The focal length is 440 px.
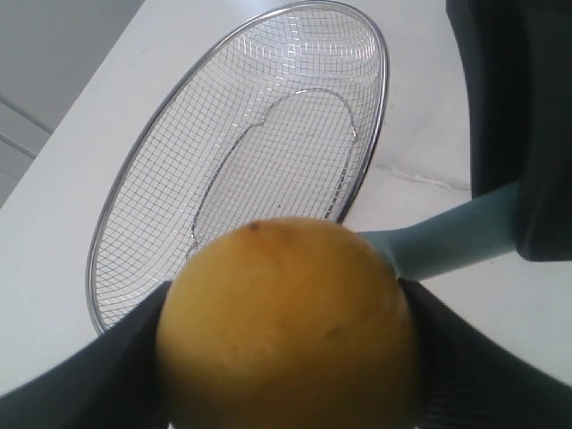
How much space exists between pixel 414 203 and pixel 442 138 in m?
0.056

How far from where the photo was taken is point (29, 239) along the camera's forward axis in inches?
19.89

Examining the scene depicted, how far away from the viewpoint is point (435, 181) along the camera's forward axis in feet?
1.031

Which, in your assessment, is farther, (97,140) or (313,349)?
(97,140)

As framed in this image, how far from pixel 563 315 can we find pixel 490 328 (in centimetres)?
3.8

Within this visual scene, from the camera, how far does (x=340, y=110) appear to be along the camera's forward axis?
381mm

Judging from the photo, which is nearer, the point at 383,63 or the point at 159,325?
the point at 159,325

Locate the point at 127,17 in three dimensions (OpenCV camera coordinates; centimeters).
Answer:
(-36.5, -41.1, 102.8)

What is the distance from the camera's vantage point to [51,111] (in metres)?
0.981

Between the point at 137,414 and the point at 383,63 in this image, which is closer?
the point at 137,414

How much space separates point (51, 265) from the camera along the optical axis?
0.464m

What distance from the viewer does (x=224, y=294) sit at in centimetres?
8.6

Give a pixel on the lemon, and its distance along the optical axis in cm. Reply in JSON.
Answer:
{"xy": [286, 325], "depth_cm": 8.1}

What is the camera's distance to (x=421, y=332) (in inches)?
3.87

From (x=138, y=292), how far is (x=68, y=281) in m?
0.140

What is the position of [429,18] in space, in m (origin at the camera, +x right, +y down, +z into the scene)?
(0.129, -0.157, 0.396)

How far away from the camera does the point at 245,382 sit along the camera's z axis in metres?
0.079
